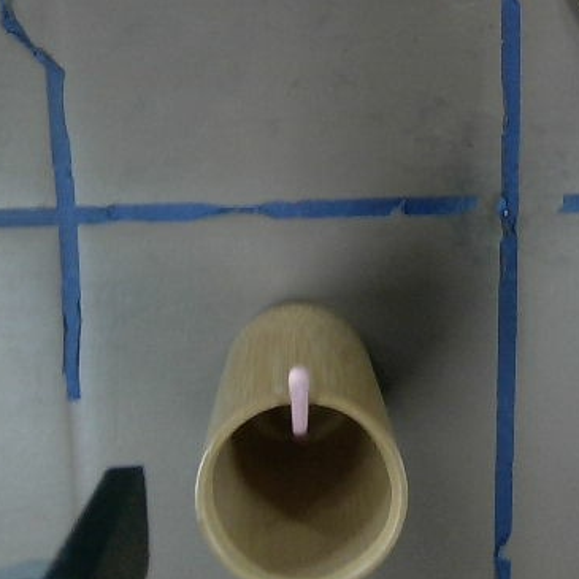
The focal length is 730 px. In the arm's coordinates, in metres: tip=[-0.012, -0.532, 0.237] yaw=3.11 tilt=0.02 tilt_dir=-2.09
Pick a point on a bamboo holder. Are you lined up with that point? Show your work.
Bamboo holder: pixel (294, 349)
Spot straight below the gripper: (332, 290)
Offset right in the picture: about -0.020 m
Offset up in the picture: about -0.013 m
Picture right, in the arm's axes = (cos(yaw), sin(yaw)) = (cos(3.11), sin(3.11)) = (-1.000, 0.032)
Picture up, in the arm's axes = (-sin(yaw), cos(yaw)) = (-0.032, -1.000)
Move = offset right * picture right + offset up * picture up = -0.020 * (-1.000, 0.032) + (-0.013) * (-0.032, -1.000) = (0.020, 0.012) m
Goal = tip + move = (-0.012, -0.532) + (0.020, 0.012) = (0.008, -0.520) m
Distance to move = sqrt(0.020^2 + 0.012^2) = 0.023 m
Lined up (within 0.02 m)? 0.023 >= 0.02, so no
